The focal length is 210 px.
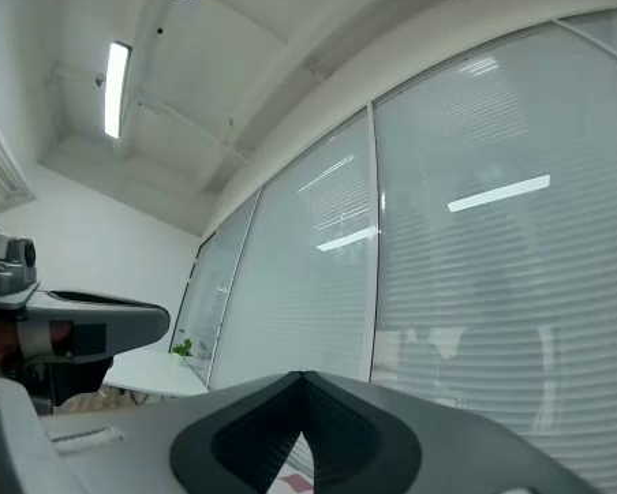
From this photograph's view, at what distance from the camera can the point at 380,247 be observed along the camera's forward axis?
59.2 cm

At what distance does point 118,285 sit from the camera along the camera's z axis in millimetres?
2033

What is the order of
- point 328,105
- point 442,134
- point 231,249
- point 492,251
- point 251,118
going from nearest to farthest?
point 492,251
point 442,134
point 328,105
point 231,249
point 251,118

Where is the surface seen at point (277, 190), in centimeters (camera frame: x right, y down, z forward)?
(-20.5, -38.2, 138.0)

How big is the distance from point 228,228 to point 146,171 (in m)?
2.076

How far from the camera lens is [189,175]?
2982 millimetres

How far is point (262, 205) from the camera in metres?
1.463

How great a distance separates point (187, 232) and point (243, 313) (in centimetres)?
239.9

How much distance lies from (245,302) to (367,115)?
1149 millimetres

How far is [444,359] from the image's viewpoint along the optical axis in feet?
1.118

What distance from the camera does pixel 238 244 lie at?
1.518 meters

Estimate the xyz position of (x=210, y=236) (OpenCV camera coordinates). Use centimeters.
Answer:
(-122.8, -14.9, 249.0)

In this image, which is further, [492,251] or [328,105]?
[328,105]

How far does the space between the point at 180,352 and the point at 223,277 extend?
2.129ft

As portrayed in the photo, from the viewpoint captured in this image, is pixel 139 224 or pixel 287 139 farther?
pixel 139 224

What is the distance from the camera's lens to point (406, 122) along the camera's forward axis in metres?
0.734

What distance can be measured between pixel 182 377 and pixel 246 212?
131.1 centimetres

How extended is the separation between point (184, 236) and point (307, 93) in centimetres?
243.6

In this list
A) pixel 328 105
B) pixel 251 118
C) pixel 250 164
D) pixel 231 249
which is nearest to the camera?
pixel 328 105

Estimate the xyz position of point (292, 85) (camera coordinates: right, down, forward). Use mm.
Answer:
(-155, -1624, 1841)

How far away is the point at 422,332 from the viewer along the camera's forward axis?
1.316ft

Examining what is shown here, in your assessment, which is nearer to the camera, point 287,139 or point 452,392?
point 452,392

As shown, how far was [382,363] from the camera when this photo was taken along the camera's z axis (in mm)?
431
